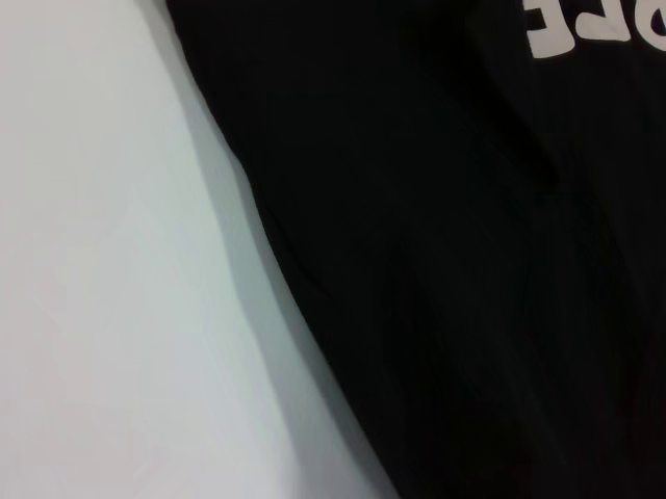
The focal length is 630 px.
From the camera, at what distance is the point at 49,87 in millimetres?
184

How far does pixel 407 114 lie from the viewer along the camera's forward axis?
22.8 centimetres

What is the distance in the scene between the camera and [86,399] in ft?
0.551

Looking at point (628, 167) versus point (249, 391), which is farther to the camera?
point (628, 167)

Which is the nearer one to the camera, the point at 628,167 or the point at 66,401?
the point at 66,401

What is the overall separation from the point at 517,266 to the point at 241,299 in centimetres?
10.4

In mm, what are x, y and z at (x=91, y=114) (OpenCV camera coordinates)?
(-69, -40, 187)

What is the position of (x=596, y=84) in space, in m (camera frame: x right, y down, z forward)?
(0.117, -0.073, 0.278)

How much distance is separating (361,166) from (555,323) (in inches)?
3.63

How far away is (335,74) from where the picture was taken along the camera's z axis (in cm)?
21.8

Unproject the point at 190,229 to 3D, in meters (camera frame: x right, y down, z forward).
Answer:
(-0.041, -0.007, 0.191)

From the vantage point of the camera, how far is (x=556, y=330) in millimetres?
232

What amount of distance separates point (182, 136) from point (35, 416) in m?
0.090

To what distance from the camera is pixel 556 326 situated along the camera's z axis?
23.2 centimetres

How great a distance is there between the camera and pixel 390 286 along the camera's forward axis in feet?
0.679

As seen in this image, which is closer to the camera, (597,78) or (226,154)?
(226,154)

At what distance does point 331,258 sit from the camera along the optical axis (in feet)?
0.665

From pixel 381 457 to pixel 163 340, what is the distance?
0.251 ft

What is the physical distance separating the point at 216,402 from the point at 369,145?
9.9 cm

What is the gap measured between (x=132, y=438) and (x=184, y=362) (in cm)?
2.4

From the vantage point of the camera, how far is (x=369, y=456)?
0.197 metres
